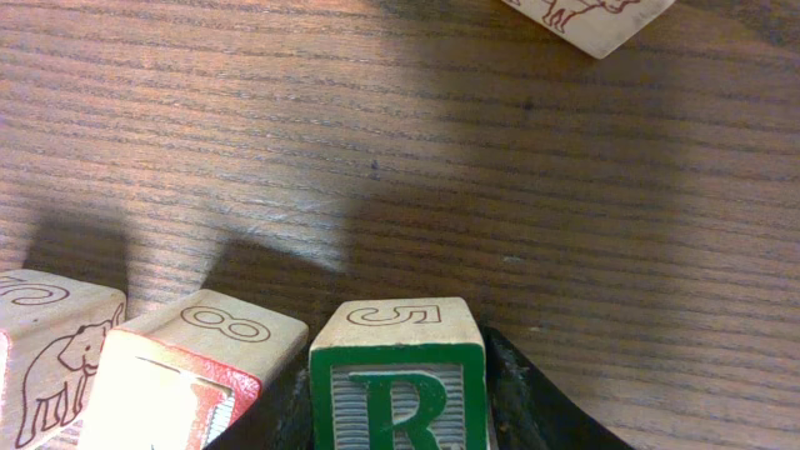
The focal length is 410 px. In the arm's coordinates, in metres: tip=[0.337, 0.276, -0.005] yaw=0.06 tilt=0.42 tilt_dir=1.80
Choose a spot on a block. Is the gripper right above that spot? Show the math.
Block: pixel (398, 355)
Going straight down, the gripper lands at: (394, 371)
Error right in the image ≈ 0.003 m
Error up in the image ≈ 0.013 m
Image right, in the arm's axes = (cos(yaw), sin(yaw)) = (cos(0.06), sin(0.06)) = (0.998, 0.060)
Image up, in the arm's axes = (-sin(yaw), cos(yaw)) = (-0.060, 0.998)
Move = error right × image right + error up × image up = 0.003 × (0.998, 0.060) + 0.013 × (-0.060, 0.998) = (0.002, 0.013) m
Goal = tip + move = (0.337, 0.276) + (0.002, 0.013) = (0.339, 0.289) m
Distance to move = √(0.002² + 0.013²) = 0.013 m
Lined up (within 0.02 m)? 0.013 < 0.02, so yes
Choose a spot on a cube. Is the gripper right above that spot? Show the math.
Cube: pixel (193, 358)
Going straight down, the gripper lands at: (394, 371)
Error right in the image ≈ -0.033 m
Error up in the image ≈ 0.012 m
Image right, in the arm's axes = (cos(yaw), sin(yaw)) = (cos(0.06), sin(0.06)) = (0.998, 0.060)
Image up, in the arm's axes = (-sin(yaw), cos(yaw)) = (-0.060, 0.998)
Move = error right × image right + error up × image up = -0.033 × (0.998, 0.060) + 0.012 × (-0.060, 0.998) = (-0.034, 0.010) m
Goal = tip + move = (0.337, 0.276) + (-0.034, 0.010) = (0.303, 0.286) m
Distance to move = √((-0.034)² + 0.010²) = 0.035 m
Lined up (within 0.02 m)? 0.035 ≥ 0.02, so no
